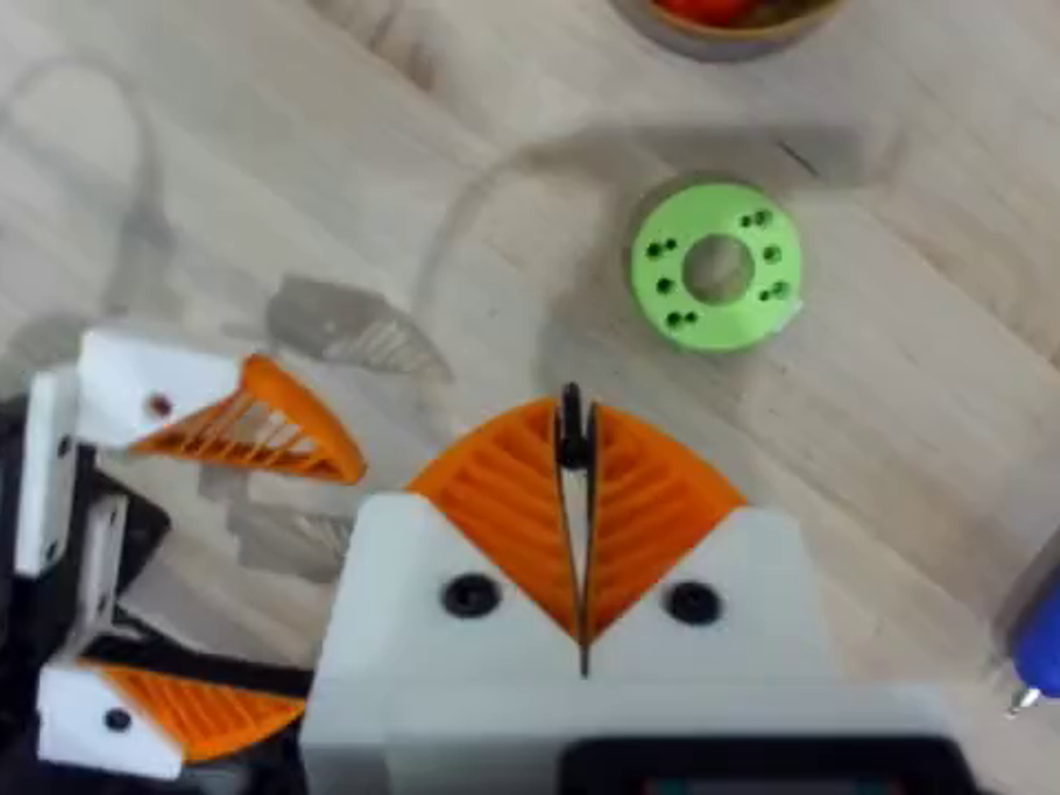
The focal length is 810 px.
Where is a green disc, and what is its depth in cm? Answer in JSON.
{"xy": [716, 208], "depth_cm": 41.3}
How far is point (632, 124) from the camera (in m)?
0.422
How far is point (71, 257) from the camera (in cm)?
43.8
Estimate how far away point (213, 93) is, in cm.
41.8
